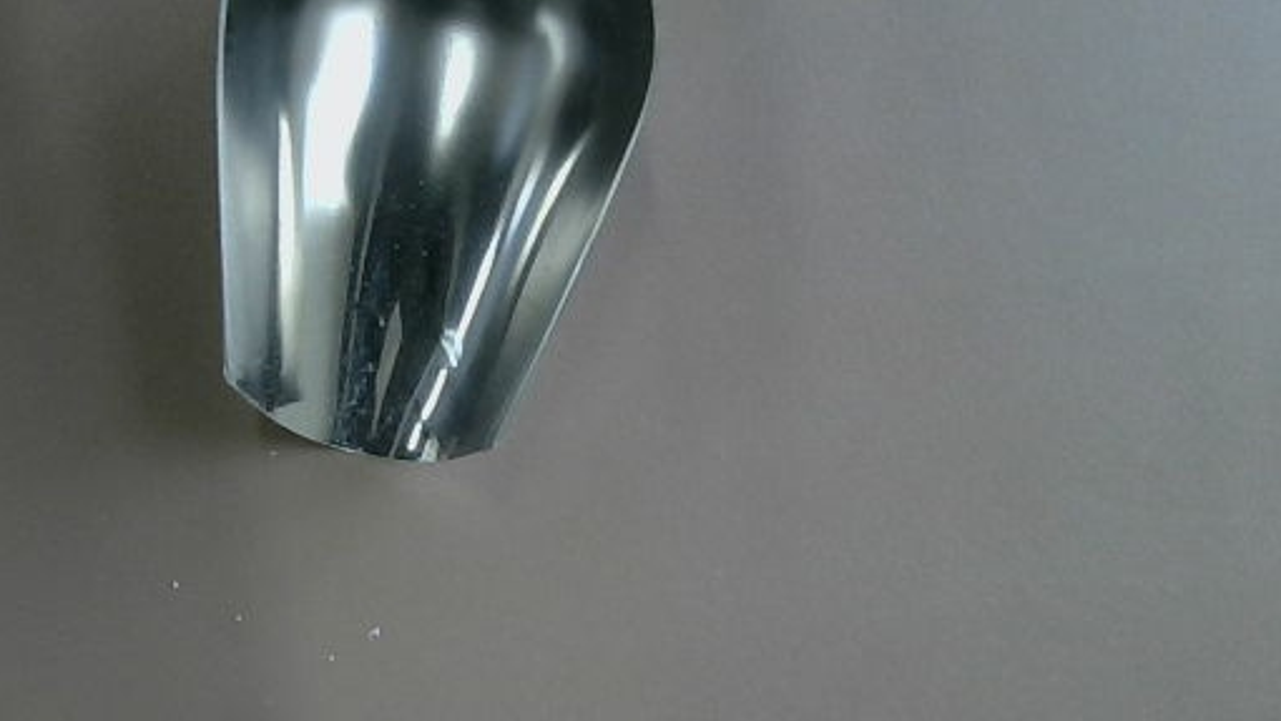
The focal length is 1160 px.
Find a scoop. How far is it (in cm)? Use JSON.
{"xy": [430, 154], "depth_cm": 27.2}
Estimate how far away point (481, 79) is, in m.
0.269
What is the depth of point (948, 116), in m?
0.294
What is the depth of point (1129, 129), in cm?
29.5
